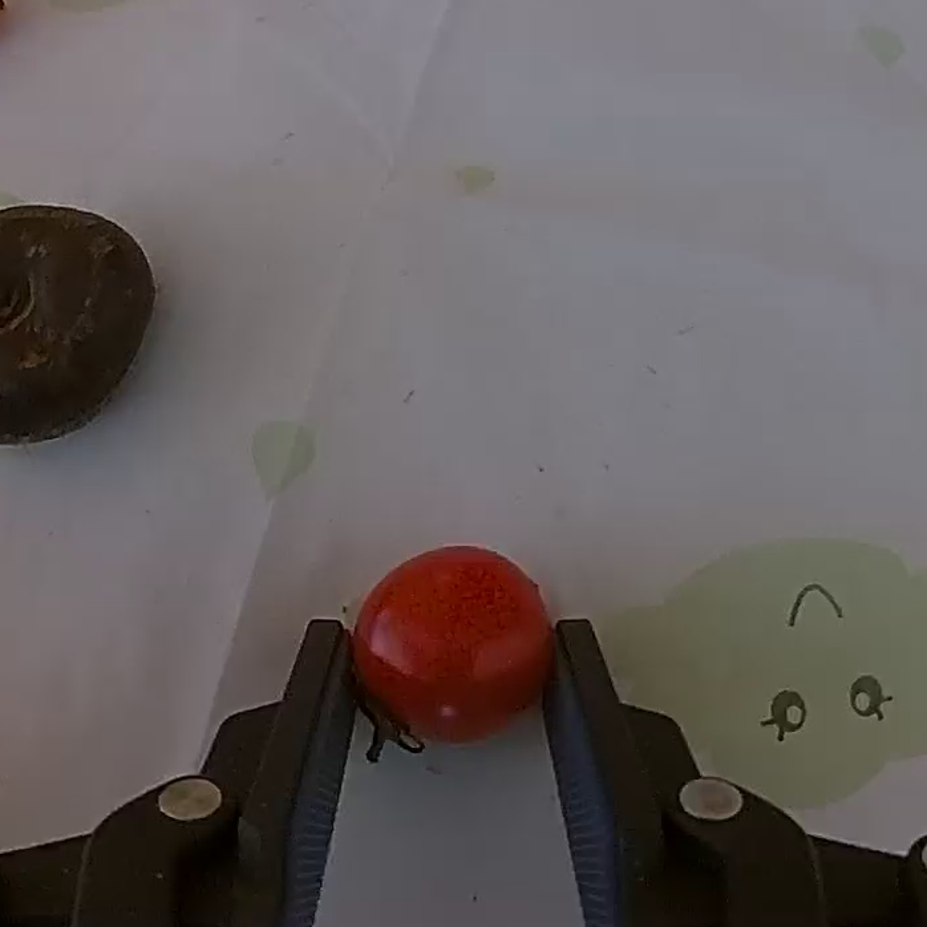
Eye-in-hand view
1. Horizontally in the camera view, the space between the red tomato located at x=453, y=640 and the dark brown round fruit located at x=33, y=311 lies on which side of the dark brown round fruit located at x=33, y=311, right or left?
right
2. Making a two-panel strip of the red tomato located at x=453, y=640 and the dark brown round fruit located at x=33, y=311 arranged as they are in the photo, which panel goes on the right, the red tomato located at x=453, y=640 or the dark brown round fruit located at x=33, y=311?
the red tomato
